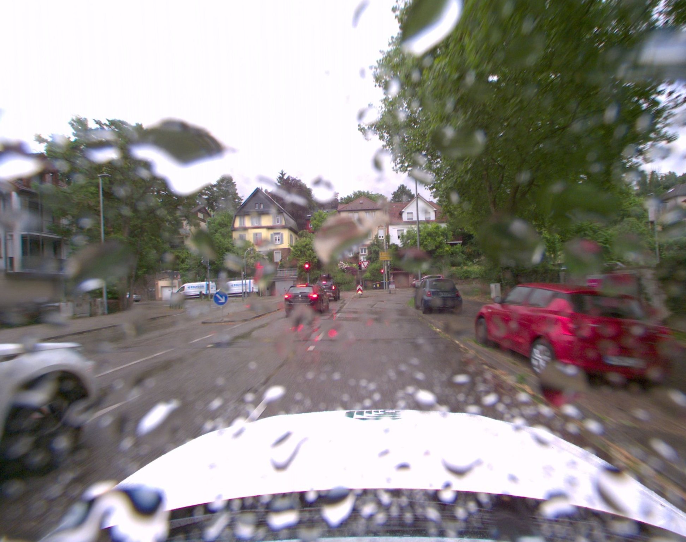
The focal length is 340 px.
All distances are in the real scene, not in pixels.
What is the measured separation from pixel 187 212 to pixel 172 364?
696 inches

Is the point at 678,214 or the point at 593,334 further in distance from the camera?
the point at 678,214

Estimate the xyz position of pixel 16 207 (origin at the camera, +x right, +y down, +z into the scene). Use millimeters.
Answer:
(-21993, -4216, 25161)

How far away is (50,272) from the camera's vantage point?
87.1 feet

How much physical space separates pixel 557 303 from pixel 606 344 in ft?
2.63

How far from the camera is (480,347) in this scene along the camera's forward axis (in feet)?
22.7

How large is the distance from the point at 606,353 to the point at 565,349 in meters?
0.55

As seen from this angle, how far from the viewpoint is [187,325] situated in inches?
544

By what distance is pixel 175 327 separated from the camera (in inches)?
536

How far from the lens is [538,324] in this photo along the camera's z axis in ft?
16.3

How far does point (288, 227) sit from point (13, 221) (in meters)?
38.0

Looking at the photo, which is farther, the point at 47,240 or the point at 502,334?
the point at 47,240

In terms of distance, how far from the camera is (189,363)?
13.6 metres

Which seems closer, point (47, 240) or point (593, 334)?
point (593, 334)

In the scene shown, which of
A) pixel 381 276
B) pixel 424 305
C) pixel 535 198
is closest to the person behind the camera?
pixel 424 305

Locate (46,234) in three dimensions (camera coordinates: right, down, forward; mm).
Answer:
(-21216, -2576, 26514)

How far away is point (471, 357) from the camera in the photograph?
21.6 feet

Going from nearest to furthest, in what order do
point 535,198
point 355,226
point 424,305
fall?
1. point 424,305
2. point 535,198
3. point 355,226

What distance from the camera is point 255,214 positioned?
6135 cm

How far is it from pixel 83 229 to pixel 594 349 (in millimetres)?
31579

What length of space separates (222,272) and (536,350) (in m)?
55.4

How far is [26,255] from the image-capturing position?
27.0 meters

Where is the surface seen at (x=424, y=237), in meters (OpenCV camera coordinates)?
(12.56, -5.07, 51.51)
